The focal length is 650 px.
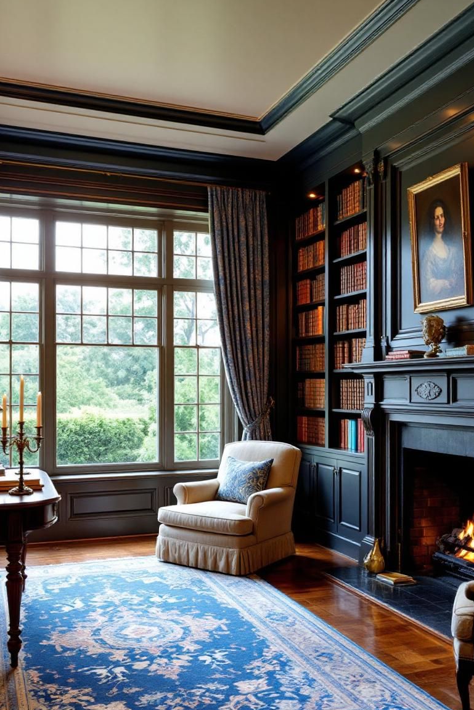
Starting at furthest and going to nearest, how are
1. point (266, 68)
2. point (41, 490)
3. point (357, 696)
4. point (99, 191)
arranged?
point (99, 191) > point (266, 68) > point (41, 490) > point (357, 696)

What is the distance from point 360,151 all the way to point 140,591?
374 cm

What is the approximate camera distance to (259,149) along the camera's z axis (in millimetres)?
6028

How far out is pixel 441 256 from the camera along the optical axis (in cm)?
416

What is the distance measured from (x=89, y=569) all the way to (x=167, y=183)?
3.51 meters

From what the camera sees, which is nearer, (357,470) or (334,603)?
(334,603)

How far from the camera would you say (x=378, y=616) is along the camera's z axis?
12.8ft

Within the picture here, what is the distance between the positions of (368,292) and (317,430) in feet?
5.31

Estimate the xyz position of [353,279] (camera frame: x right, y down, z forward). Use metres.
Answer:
(0.97, -0.63, 5.46)

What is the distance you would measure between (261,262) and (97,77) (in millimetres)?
2314

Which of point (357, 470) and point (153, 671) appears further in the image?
point (357, 470)

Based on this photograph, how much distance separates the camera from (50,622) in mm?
3782

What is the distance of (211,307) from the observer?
6.53 meters

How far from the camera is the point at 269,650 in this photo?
3372 millimetres

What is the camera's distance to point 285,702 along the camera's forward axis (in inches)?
110

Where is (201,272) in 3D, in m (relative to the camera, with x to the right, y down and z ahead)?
(-0.35, -0.82, 6.49)

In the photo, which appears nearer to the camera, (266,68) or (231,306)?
(266,68)

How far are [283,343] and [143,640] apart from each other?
11.7ft

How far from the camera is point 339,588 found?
4.44 metres

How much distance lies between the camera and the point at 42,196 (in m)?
5.79

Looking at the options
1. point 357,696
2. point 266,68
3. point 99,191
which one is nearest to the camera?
point 357,696

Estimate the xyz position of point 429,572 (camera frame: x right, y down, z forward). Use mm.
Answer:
(1381, 1562, 4651)

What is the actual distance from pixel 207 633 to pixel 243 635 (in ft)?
0.68
